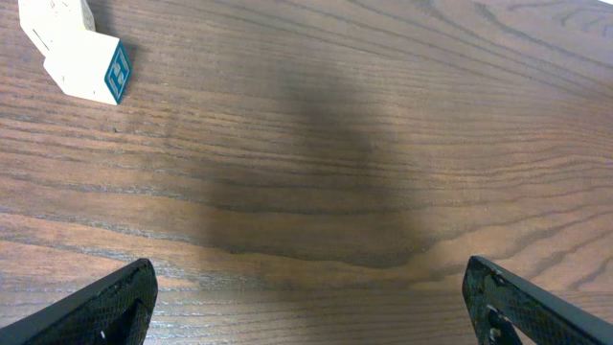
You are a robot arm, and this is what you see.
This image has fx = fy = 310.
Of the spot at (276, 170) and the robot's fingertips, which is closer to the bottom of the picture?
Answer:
The robot's fingertips are closer to the bottom edge than the spot at (276, 170).
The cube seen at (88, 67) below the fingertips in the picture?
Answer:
No.
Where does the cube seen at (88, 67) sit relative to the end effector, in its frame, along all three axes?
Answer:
For the jaws to reach the cube seen at (88, 67), they need to travel 121 mm left, 52 mm up and 107 mm forward.
